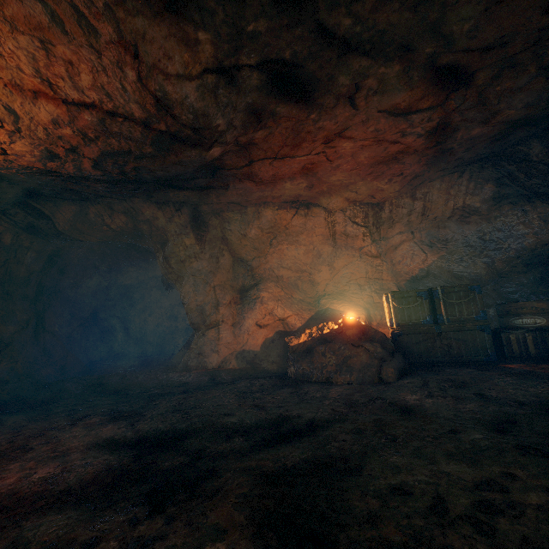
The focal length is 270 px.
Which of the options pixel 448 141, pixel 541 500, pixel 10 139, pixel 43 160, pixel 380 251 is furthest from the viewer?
pixel 380 251

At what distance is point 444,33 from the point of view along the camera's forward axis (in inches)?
144

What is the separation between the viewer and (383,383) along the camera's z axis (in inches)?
215

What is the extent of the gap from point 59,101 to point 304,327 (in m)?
8.27

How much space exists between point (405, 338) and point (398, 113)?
4.89 m

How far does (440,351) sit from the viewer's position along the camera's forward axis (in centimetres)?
641

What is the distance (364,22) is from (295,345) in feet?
22.2

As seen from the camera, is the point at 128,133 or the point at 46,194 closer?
the point at 128,133

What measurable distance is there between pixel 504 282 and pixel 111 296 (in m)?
17.2

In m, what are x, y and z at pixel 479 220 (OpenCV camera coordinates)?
(6.23, -1.65, 8.33)

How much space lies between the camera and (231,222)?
9367 millimetres

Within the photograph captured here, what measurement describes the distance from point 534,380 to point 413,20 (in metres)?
5.80

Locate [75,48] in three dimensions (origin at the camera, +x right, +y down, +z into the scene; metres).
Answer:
(-2.45, -2.78, 3.38)

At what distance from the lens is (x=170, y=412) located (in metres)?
4.68

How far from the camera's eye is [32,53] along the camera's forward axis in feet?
11.3

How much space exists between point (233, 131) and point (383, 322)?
26.2ft

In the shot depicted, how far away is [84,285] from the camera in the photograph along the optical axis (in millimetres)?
12805

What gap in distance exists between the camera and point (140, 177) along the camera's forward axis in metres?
5.80

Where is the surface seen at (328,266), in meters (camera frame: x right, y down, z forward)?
(2.08, -0.32, 10.66)

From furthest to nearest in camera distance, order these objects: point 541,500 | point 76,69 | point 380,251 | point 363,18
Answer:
point 380,251
point 76,69
point 363,18
point 541,500

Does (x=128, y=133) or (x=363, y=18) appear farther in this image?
(x=128, y=133)

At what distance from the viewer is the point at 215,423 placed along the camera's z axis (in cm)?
408

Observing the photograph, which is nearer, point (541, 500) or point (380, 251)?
point (541, 500)
